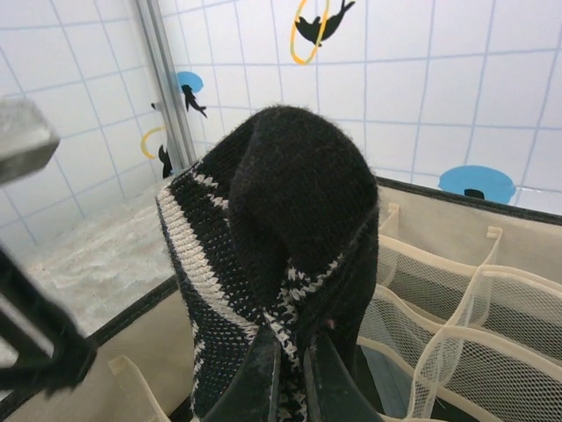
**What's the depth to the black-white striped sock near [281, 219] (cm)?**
about 7.6 cm

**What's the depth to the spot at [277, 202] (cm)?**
about 7.5 cm

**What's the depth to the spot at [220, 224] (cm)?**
about 8.8 cm

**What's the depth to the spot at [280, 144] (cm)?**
about 7.5 cm

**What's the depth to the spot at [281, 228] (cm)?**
about 7.7 cm

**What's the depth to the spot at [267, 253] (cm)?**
about 8.0 cm

